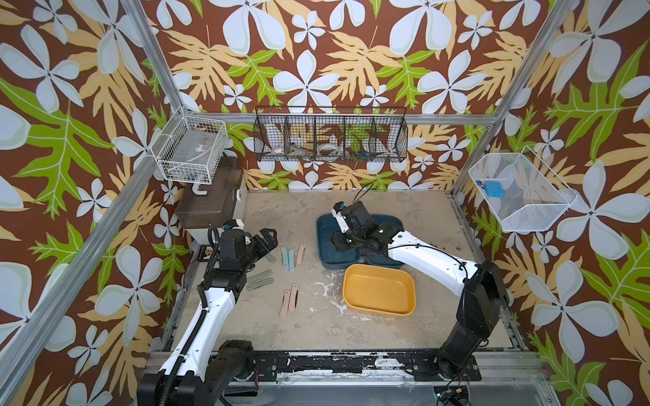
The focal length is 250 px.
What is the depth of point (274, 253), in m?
0.997
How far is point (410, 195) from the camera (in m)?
1.221
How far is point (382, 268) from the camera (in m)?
0.896
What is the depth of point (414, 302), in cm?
81.7
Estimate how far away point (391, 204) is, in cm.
118.5
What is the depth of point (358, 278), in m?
0.929
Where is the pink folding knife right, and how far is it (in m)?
(293, 300), 0.884 m
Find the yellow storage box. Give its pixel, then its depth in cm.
(374, 289), 91.2 cm
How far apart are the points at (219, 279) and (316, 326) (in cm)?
41.2
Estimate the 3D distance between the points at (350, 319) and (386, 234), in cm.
40.5
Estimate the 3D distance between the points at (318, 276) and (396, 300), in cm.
30.0
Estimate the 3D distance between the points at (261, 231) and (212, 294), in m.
0.239
